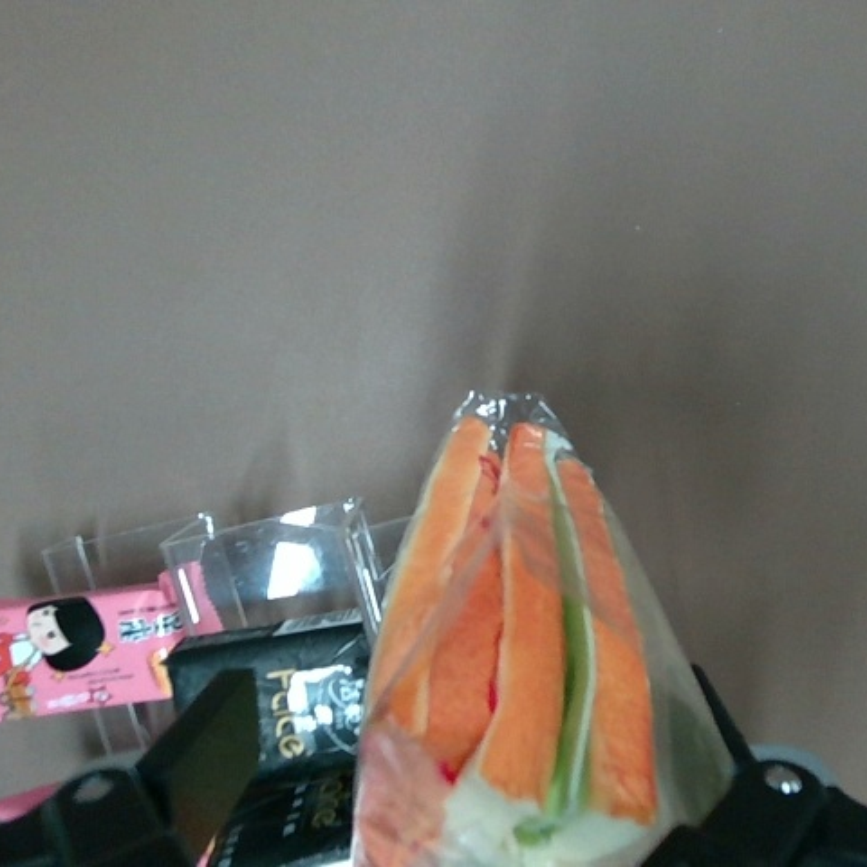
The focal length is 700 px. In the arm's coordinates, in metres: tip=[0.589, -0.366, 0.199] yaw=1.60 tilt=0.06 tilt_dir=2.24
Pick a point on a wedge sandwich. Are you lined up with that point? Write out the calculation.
Wedge sandwich: pixel (513, 633)
Spot straight below the gripper: (468, 673)
Offset right in the image ~ 0.010 m
Offset up in the image ~ 0.019 m
Image right, in the arm's axes = (cos(yaw), sin(yaw)) = (cos(1.60), sin(1.60)) = (-0.029, 1.000)
Image up, in the arm's axes = (-sin(yaw), cos(yaw)) = (-1.000, -0.029)
Move = offset right * image right + offset up * image up = 0.010 * (-0.029, 1.000) + 0.019 * (-1.000, -0.029) = (-0.019, 0.009) m
Target = tip + move = (0.589, -0.366) + (-0.019, 0.009) = (0.570, -0.357) m
Distance to move = sqrt((-0.019)**2 + 0.009**2) = 0.021 m
Lined up (within 0.02 m)? 0.021 >= 0.02, so no
